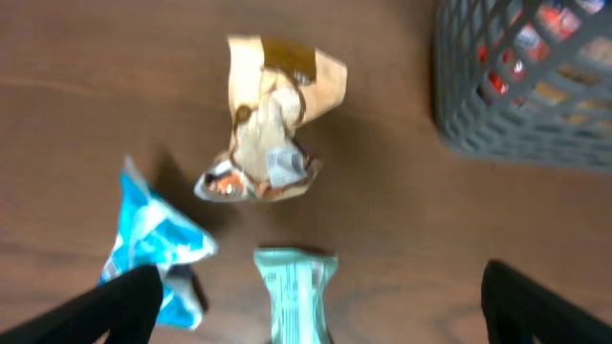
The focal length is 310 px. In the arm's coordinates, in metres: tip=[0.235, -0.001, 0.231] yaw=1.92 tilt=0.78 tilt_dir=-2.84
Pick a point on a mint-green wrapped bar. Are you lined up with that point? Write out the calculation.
Mint-green wrapped bar: pixel (297, 292)
Where the gripper would land if it went straight down: (295, 279)
Gap right in the image ~ 0.003 m
Gap up in the image ~ -0.012 m
Image right, in the arm's axes = (cos(yaw), sin(yaw)) = (cos(1.92), sin(1.92)) = (-0.342, 0.940)
Image up, in the arm's axes = (-sin(yaw), cos(yaw)) = (-0.940, -0.342)
Move = gap right * image right + gap up * image up = 0.003 * (-0.342, 0.940) + (-0.012) * (-0.940, -0.342) = (0.010, 0.007) m
Target = tip + move = (0.235, -0.001) + (0.010, 0.007) = (0.245, 0.006) m
Length of the move = sqrt(0.010**2 + 0.007**2) = 0.012 m
Lined up (within 0.02 m)? 0.012 < 0.02, so yes
